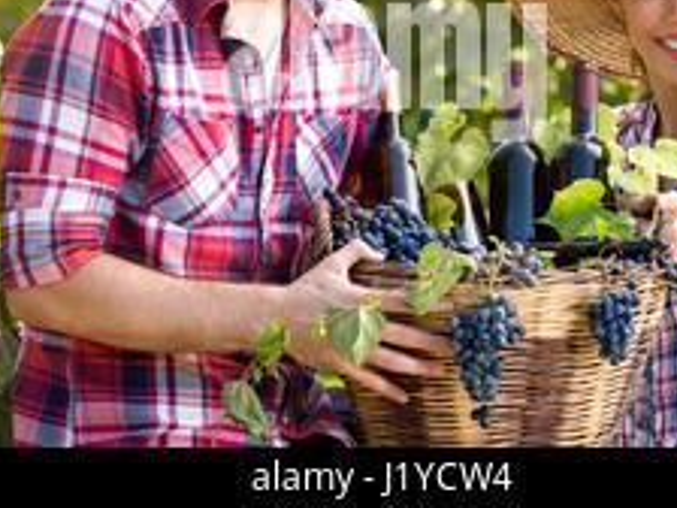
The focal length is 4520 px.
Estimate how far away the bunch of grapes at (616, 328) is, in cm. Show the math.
Opposite edges: (612, 291), (612, 364)
Physical size ≈ 6.7 cm
Size in pixels = 364 − 291 = 73 px
Depth = focal length × physical size ÷ size in pixels = 4520 × 6.7 ÷ 73 = 414.8 cm
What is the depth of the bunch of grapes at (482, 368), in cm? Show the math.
Opposite edges: (457, 310), (489, 427)
Physical size ≈ 11.0 cm
Size in pixels = √((489 − 457)² + (427 − 310)²) = 121 px
Depth = focal length × physical size ÷ size in pixels = 4520 × 11.0 ÷ 121 = 410.9 cm
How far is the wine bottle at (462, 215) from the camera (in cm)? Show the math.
Opposite edges: (452, 182), (477, 250)
Physical size ≈ 7.3 cm
Size in pixels = √((477 − 452)² + (250 − 182)²) = 72 px
Depth = focal length × physical size ÷ size in pixels = 4520 × 7.3 ÷ 72 = 458.3 cm
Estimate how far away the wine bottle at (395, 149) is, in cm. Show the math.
Opposite edges: (393, 68), (404, 206)
Physical size ≈ 13.7 cm
Size in pixels = √((404 − 393)² + (206 − 68)²) = 138 px
Depth = focal length × physical size ÷ size in pixels = 4520 × 13.7 ÷ 138 = 448.7 cm
